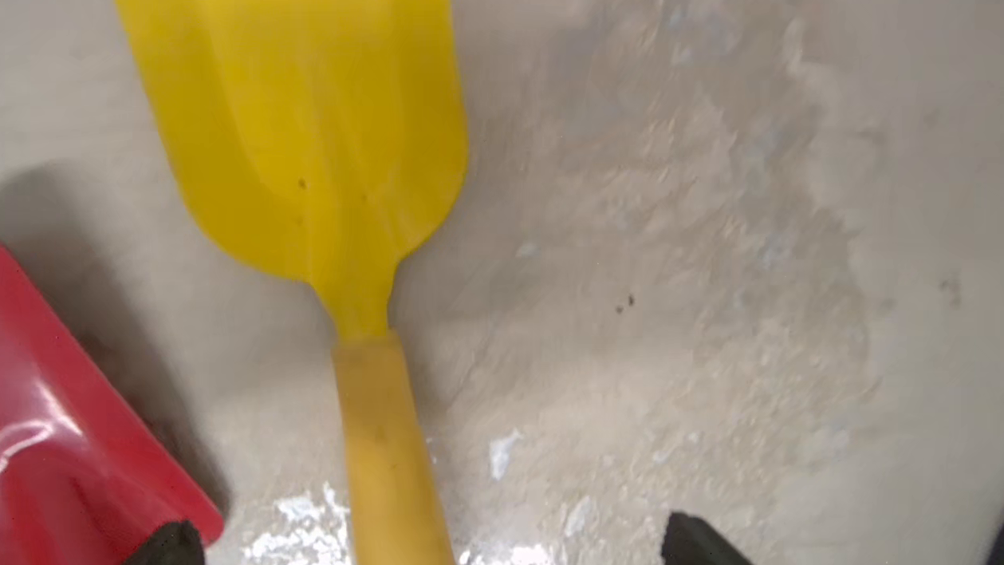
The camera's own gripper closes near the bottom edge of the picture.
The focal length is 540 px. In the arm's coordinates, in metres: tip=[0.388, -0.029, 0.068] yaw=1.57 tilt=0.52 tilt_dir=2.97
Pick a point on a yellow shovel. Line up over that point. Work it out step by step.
Yellow shovel: pixel (285, 65)
Where the gripper would land: (419, 487)
Gap right in the picture ≈ -0.034 m
Gap up in the picture ≈ 0.096 m
Picture right, in the arm's axes = (cos(yaw), sin(yaw)) = (cos(1.57), sin(1.57)) = (0.001, 1.000)
Picture up, in the arm's axes = (-sin(yaw), cos(yaw)) = (-1.000, 0.001)
Move = gap right × picture right + gap up × picture up = -0.034 × (0.001, 1.000) + 0.096 × (-1.000, 0.001) = (-0.096, -0.034) m
New position = tip + move = (0.388, -0.029) + (-0.096, -0.034) = (0.292, -0.063) m
Length of the move = √((-0.096)² + (-0.034)²) = 0.102 m
Already lined up (within 0.02 m)? 0.102 ≥ 0.02, so no
